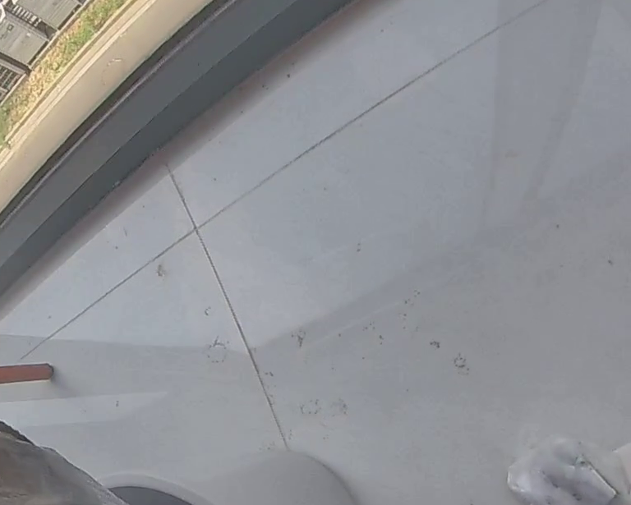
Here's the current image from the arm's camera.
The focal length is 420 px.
Can you tell how far the point at [212, 398] is from the camera?

0.476 m

From where this photo was taken, how far away is the point at [473, 496]?

0.381 m

In the actual world, the point at [146, 415] is how far from the point at [473, 496]?

0.393 m

